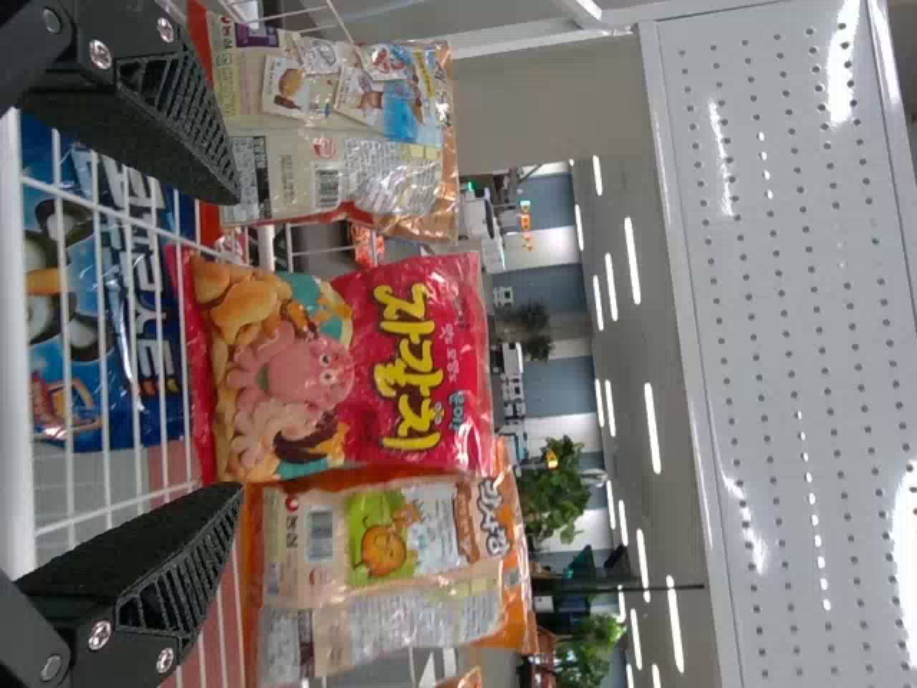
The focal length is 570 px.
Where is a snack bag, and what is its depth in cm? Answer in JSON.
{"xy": [358, 366], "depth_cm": 37.9}
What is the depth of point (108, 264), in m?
0.396
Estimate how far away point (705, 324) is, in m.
0.432
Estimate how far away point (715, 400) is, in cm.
42.6
